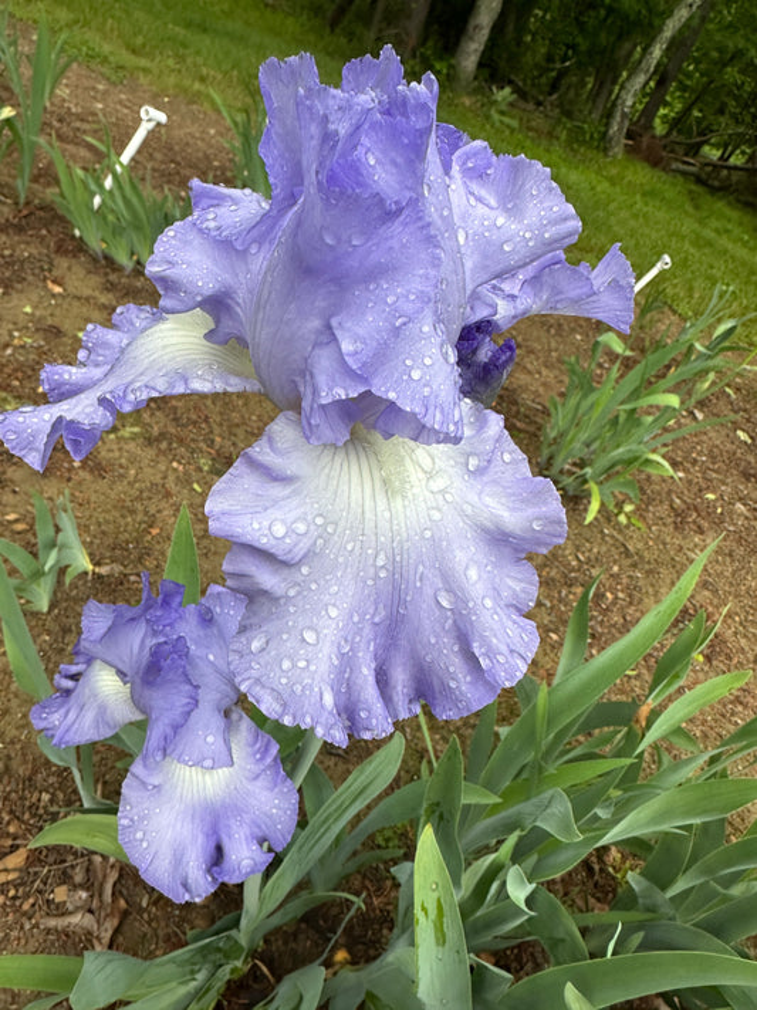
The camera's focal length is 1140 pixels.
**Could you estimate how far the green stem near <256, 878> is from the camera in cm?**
57.1

